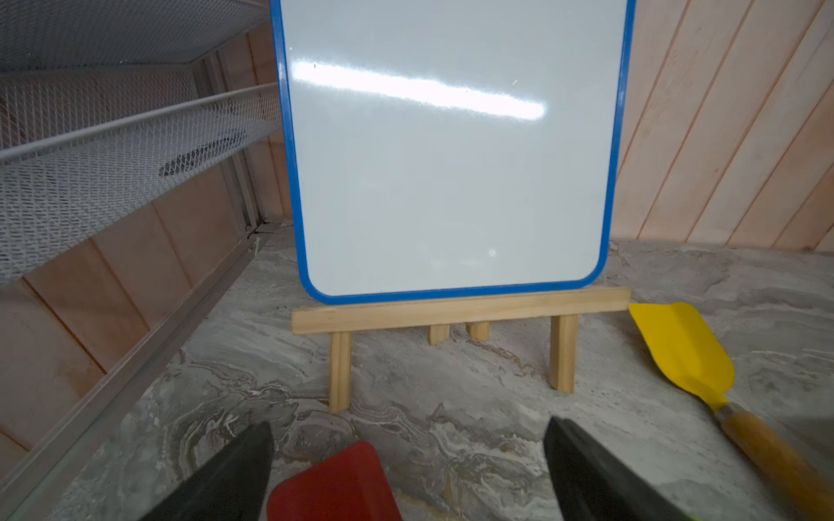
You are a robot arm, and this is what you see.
### tool tip to the red shovel at [335, 484], distance please
11.9 cm

### How far forward is the whiteboard easel at [455, 311], measured from the fingertips along where the gripper points?
8.6 cm

### How far should you strafe to line up with the whiteboard easel at [455, 311]?
2.8 cm right

